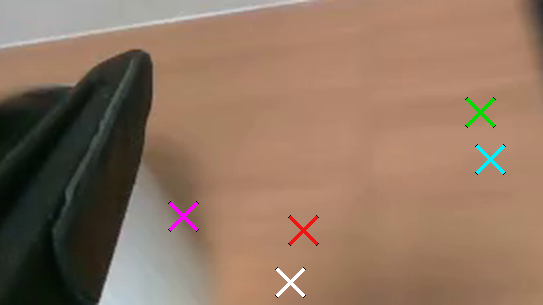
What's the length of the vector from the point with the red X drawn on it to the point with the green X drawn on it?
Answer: 219 mm
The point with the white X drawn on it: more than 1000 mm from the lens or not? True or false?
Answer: false
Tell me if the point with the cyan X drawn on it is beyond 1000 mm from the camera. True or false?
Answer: false
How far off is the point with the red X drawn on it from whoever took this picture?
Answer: 583 mm
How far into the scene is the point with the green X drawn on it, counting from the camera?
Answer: 638 mm
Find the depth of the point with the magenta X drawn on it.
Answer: 636 mm
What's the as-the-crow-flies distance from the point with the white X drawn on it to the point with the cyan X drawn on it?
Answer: 214 mm
